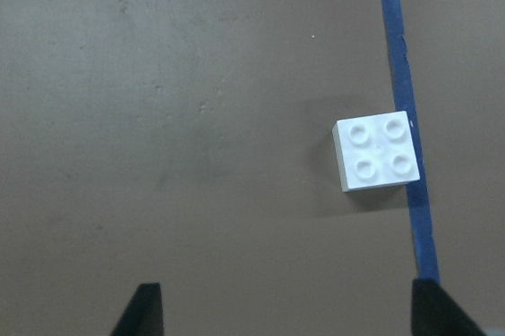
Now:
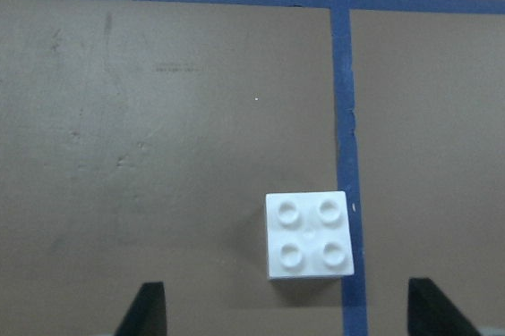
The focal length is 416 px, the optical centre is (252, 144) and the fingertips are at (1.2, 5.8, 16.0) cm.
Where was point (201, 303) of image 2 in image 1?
[290, 215]
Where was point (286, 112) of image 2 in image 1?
[342, 45]
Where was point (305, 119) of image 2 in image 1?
[360, 49]
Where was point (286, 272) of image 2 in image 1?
[362, 183]
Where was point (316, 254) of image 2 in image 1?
[386, 166]
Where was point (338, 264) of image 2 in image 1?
[406, 173]
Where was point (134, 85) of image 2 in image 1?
[201, 37]
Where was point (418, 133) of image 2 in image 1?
[466, 50]
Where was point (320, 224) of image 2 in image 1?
[387, 141]
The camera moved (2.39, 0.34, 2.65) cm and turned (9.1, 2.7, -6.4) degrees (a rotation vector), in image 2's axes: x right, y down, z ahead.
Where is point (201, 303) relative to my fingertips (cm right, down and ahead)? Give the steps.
Same point in image 1: (290, 215)
Lens distortion: small
With the camera's turn undone = (290, 215) rotated by (-9.1, -2.7, 6.4) degrees = (259, 288)
Disparity in x = 259 - 201 = 58 px
Pixels from centre = 259 - 252 = 7 px
Depth = (focal length * move right - pixels from centre * move ahead) / disparity = (416 * 2.39 - 7 * 2.65) / 58 = (994.24 - 18.55) / 58 = 975.69 / 58 = 16.8 cm
Right of the camera = (x - centre x) * depth / focal length = (201 - 252) * 16.8 / 416 = -2.1 cm
Down from the camera = (y - centre y) * depth / focal length = (303 - 144) * 16.8 / 416 = 6.4 cm
From the fingertips = (right, down, depth) - fingertips = (-2.1, 6.4, 16.8) - (1.2, 5.8, 16.0) = (-3.3, 0.6, 0.8) cm
Would the fingertips close on that exact spot? maybe
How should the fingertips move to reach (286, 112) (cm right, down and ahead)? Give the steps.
Same point in image 1: (342, 45)
Lens distortion: small
With the camera's turn undone = (342, 45) rotated by (-9.1, -2.7, 6.4) degrees = (326, 122)
Disparity in x = 326 - 286 = 40 px
Pixels from centre = 326 - 252 = 74 px
Depth = (focal length * move right - pixels from centre * move ahead) / disparity = (416 * 2.39 - 74 * 2.65) / 40 = (994.24 - 196.1) / 40 = 798.14 / 40 = 20.0 cm
Right of the camera = (x - centre x) * depth / focal length = (286 - 252) * 20.0 / 416 = 1.6 cm
Down from the camera = (y - centre y) * depth / focal length = (112 - 144) * 20.0 / 416 = -1.5 cm
From the fingertips = (right, down, depth) - fingertips = (1.6, -1.5, 20.0) - (1.2, 5.8, 16.0) = (0.4, -7.3, 4.0) cm
Would the fingertips close on that exact spot? no
